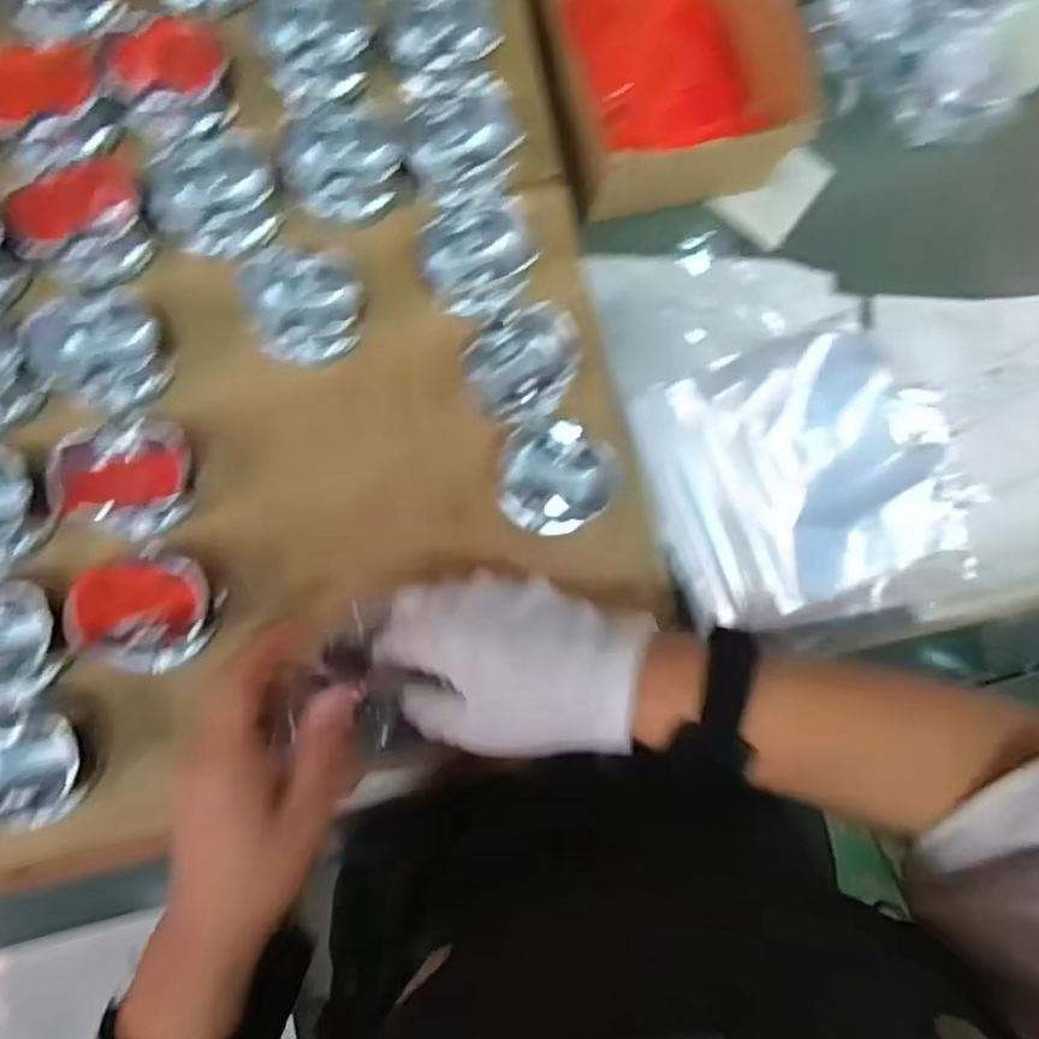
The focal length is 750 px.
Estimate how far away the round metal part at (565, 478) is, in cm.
47.3
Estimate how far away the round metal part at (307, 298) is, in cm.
45.5
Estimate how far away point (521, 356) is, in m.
0.448
